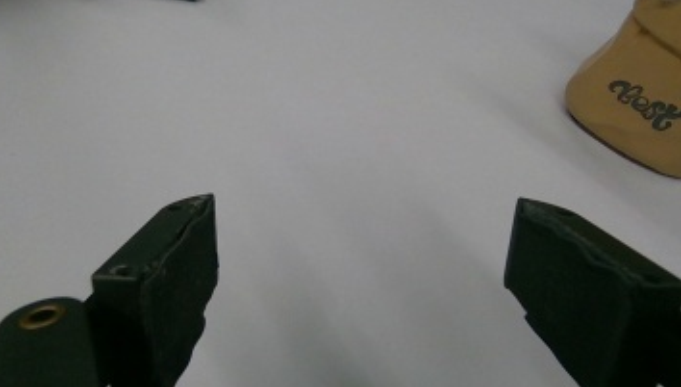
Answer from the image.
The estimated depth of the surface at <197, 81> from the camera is 24.9 cm.
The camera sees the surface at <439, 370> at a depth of 15.4 cm.
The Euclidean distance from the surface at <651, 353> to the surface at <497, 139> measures 17.0 cm.
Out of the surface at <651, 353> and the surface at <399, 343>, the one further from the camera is the surface at <399, 343>.
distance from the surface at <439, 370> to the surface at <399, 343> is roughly 1.7 cm
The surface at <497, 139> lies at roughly 22.6 cm from the camera.
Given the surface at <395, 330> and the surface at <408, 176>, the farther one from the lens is the surface at <408, 176>.
